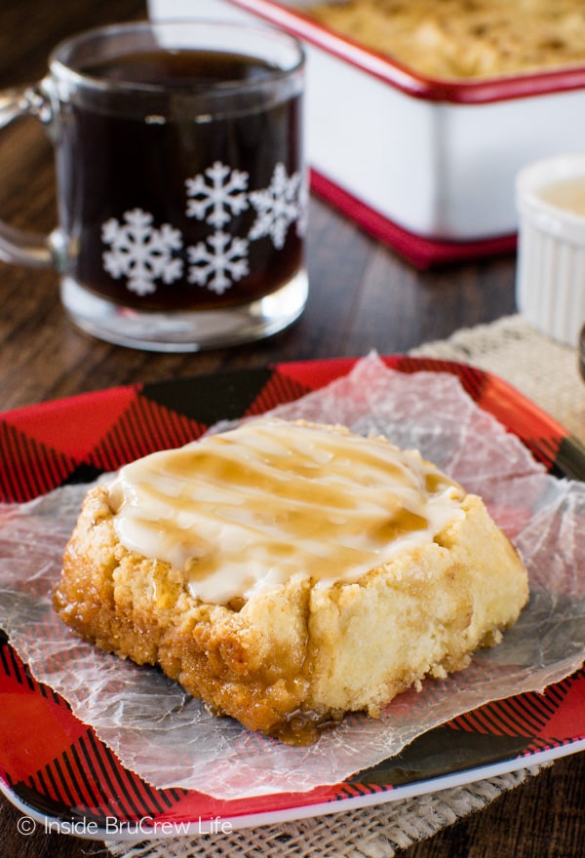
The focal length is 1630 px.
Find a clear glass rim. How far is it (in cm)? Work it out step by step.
Pixel: (175, 42)
Opposite edges: (49, 58), (302, 50)
Span in the image = sqrt((302 - 49)^2 + (58 - 50)^2) = 253 px
Actual span ≈ 8.0 cm
Depth = focal length * actual span / span in the image = 1630 * 8.0 / 253 = 51.5 cm
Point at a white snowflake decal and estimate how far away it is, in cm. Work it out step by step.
Pixel: (141, 252)
Opposite edges: (106, 220), (175, 280)
Span in the image = sqrt((175 - 106)^2 + (280 - 220)^2) = 91 px
Actual span ≈ 2.8 cm
Depth = focal length * actual span / span in the image = 1630 * 2.8 / 91 = 50.2 cm
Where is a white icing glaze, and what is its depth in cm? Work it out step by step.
Pixel: (279, 506)
Opposite edges: (115, 515), (463, 494)
Span in the image = sqrt((463 - 115)^2 + (515 - 494)^2) = 349 px
Actual span ≈ 8.3 cm
Depth = focal length * actual span / span in the image = 1630 * 8.3 / 349 = 38.8 cm
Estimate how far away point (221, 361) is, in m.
0.53
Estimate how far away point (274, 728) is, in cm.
36.6
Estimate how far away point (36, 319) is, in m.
0.56
